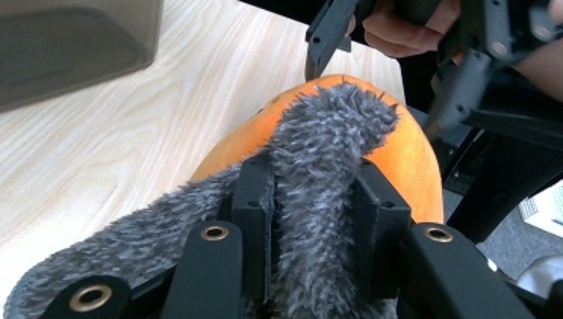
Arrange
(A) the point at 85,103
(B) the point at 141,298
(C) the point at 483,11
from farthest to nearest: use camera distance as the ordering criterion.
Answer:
(A) the point at 85,103 > (C) the point at 483,11 > (B) the point at 141,298

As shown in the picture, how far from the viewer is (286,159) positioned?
9.5 cm

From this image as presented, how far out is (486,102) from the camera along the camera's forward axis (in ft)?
1.079

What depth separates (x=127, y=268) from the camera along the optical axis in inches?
3.32

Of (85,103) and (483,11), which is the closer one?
(483,11)

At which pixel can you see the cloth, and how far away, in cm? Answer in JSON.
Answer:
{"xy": [320, 151], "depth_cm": 9.4}

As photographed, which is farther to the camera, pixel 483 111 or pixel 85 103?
pixel 483 111

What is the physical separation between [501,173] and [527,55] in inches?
12.90

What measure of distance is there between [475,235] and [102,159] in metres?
0.516

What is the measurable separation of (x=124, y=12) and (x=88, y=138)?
108 mm

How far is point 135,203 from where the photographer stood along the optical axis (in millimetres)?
212

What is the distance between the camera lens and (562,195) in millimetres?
1379

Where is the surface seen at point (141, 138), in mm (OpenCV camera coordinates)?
(-107, -16, 248)

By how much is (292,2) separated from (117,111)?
37.8 centimetres

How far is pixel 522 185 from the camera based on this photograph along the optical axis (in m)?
0.427

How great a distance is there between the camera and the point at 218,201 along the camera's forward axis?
0.307ft

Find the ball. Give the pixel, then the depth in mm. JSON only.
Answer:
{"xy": [410, 165], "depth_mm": 117}

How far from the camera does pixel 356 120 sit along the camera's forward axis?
3.86 inches

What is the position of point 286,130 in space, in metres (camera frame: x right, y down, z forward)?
(0.002, -0.009, 0.099)
